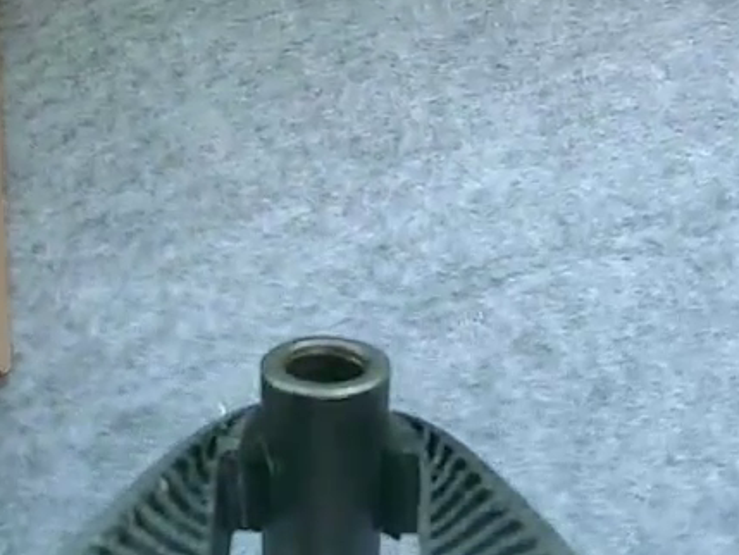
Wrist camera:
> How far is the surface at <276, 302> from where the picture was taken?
I'd say 8.8in.
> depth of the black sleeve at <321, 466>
The depth is 4.3in.
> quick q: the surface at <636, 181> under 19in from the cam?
yes
